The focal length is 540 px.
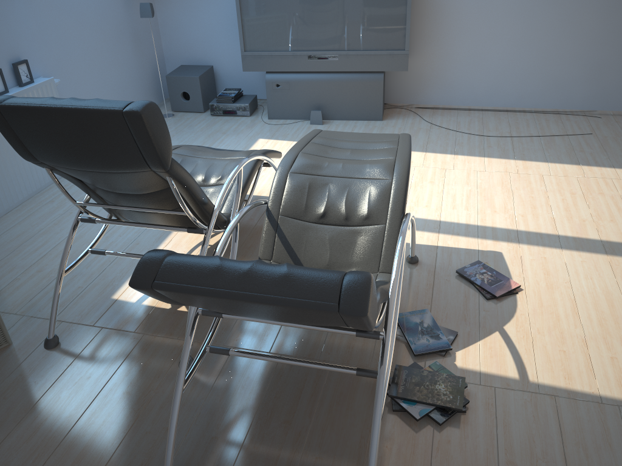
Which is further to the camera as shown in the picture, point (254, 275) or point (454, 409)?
point (454, 409)

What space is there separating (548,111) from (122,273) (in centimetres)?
450

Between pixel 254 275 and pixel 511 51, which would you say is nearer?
pixel 254 275

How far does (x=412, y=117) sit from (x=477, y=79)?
0.77m

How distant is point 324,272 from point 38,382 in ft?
5.75

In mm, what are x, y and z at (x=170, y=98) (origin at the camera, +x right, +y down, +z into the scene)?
(-1579, -1510, 6047)

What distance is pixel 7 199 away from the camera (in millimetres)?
4088

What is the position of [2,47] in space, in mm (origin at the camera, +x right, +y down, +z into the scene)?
(-2330, -1407, 4072)

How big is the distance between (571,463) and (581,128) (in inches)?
155

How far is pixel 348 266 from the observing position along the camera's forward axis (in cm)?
264

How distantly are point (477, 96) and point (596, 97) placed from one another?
44.8 inches

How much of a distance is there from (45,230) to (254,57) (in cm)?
275

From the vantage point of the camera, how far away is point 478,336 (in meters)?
2.70

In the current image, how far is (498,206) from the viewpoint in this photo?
386cm

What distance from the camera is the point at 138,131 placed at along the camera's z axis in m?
2.12

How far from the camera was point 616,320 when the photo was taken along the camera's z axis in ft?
9.05

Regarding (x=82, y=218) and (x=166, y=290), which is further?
(x=82, y=218)

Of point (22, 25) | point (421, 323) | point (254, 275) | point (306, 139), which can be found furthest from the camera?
point (22, 25)

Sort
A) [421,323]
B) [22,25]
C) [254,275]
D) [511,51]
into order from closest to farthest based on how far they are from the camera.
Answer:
[254,275], [421,323], [22,25], [511,51]

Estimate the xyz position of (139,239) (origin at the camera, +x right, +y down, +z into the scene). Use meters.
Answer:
(-1.17, 0.05, 3.67)

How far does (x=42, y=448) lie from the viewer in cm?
223

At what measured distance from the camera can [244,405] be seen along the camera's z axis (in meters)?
2.38

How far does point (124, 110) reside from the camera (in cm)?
206
